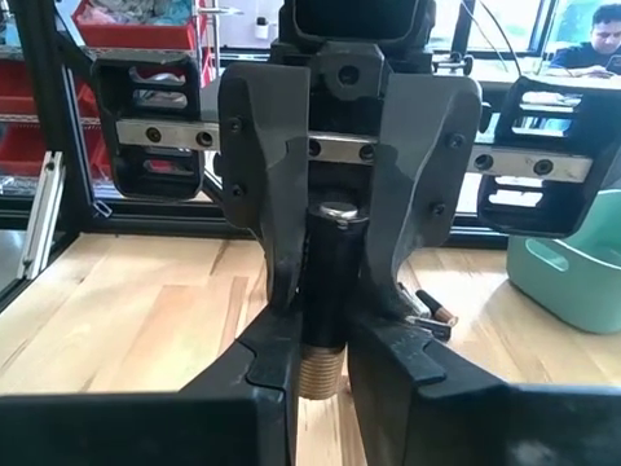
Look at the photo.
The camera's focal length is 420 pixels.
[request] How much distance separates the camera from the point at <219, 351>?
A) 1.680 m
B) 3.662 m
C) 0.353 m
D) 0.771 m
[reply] C) 0.353 m
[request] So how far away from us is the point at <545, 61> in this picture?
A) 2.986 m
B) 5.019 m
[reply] A) 2.986 m
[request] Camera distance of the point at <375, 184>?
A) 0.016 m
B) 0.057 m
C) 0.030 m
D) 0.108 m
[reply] D) 0.108 m
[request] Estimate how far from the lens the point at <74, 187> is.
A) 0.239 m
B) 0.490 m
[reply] B) 0.490 m
